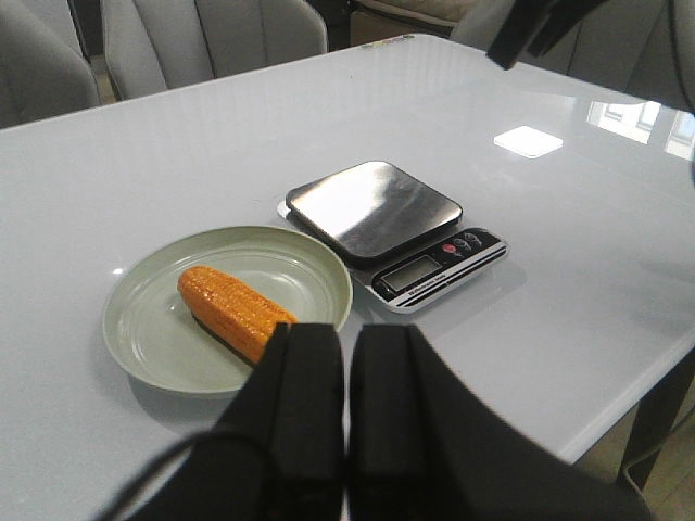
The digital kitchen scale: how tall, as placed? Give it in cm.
4.0

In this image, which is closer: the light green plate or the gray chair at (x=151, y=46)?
light green plate

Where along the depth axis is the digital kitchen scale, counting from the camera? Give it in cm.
48.4

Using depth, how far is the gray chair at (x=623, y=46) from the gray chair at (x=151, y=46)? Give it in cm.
95.4

